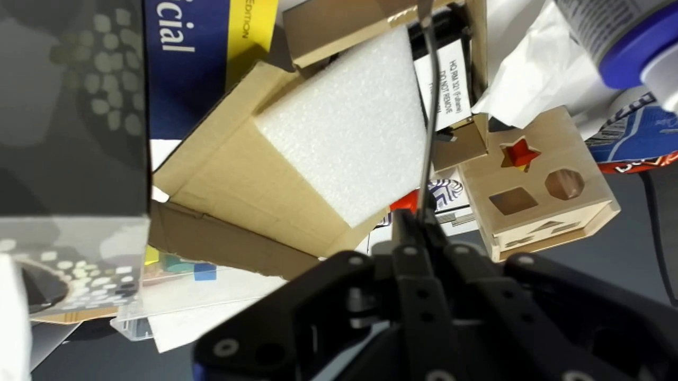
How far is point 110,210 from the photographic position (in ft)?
0.34

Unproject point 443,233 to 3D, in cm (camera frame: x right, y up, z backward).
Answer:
(3.8, -1.5, -14.5)

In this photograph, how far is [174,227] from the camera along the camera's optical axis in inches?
9.68

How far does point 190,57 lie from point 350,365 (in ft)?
0.65

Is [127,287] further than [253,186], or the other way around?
[253,186]

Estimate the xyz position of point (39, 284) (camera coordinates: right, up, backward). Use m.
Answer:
(-0.100, -0.031, -0.128)

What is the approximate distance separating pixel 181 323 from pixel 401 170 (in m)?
0.42

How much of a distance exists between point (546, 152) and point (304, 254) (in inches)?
11.85

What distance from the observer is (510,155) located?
46.5 centimetres

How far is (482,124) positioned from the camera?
1.298 ft

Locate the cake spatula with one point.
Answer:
(434, 95)

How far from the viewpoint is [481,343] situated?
89mm

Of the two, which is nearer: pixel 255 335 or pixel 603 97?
pixel 255 335

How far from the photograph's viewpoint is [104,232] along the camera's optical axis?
107 mm

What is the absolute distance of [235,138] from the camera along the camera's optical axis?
0.26 meters

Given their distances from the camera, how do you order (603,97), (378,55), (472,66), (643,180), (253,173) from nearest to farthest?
(378,55), (253,173), (472,66), (603,97), (643,180)

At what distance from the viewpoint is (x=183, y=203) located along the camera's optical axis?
0.26m

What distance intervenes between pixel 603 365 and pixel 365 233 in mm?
400

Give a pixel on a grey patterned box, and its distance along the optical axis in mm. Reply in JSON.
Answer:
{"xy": [74, 132], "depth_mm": 106}
